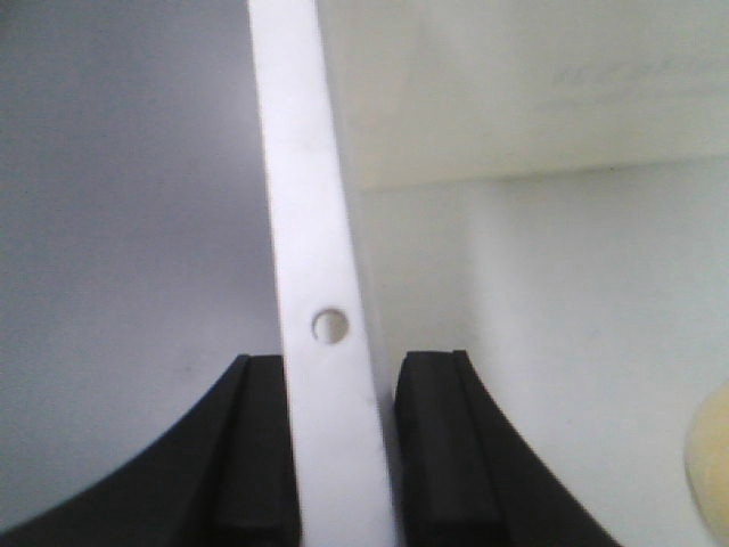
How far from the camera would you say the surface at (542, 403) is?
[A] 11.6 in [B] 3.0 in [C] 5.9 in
[A] 11.6 in
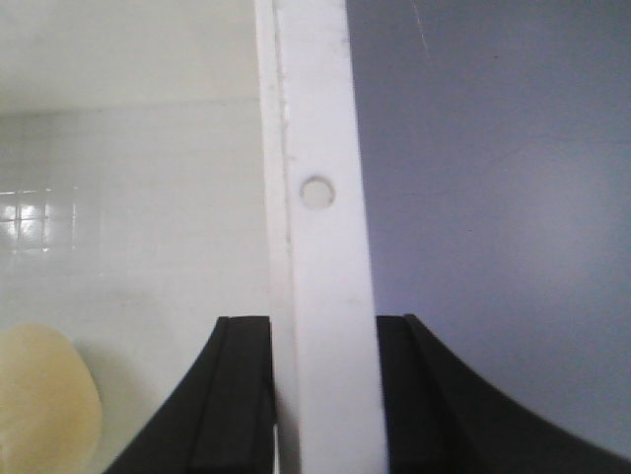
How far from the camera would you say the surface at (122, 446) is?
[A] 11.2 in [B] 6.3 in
[A] 11.2 in
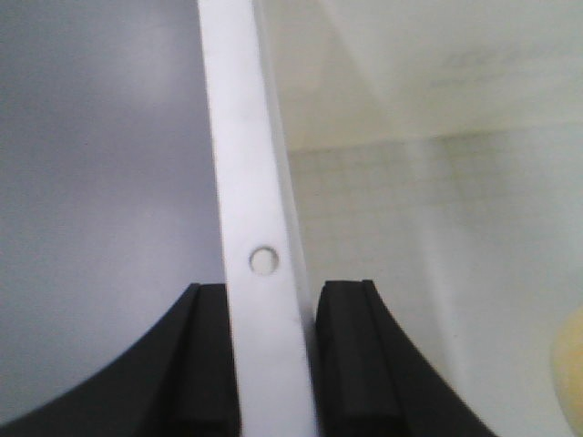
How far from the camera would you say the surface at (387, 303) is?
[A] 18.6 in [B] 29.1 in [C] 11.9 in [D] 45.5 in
[C] 11.9 in
